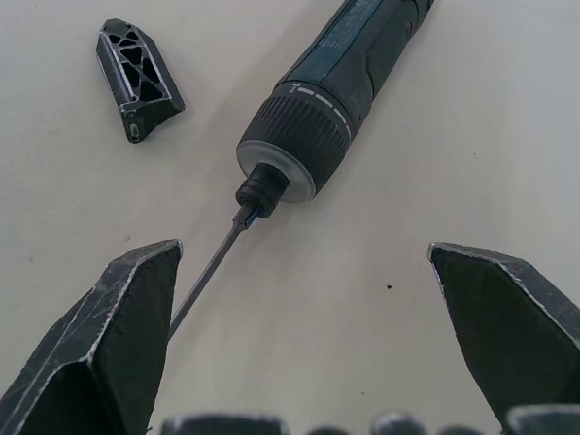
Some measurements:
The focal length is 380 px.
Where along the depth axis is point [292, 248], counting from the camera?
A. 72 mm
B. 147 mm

B

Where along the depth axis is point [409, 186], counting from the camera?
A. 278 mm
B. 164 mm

B

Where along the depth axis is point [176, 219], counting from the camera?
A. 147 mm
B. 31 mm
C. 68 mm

A

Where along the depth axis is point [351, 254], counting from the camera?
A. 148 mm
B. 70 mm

A

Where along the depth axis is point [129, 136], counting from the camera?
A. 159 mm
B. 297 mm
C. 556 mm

A

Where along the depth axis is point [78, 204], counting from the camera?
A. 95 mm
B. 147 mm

B

